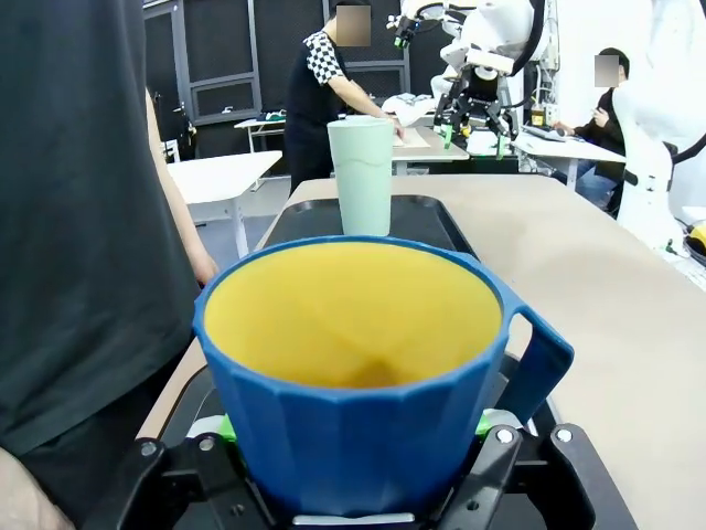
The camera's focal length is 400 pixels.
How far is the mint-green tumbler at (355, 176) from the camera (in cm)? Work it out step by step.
Real size ≈ 7.2 cm
Endpoints: (335, 176), (391, 176)
Size in pixels = 391 − 335 = 56 px
Distance = focal length × real size ÷ size in pixels = 400 × 7.2 ÷ 56 = 51.4 cm
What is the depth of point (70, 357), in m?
0.27
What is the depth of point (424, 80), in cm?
407.3
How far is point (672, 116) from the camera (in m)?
0.55
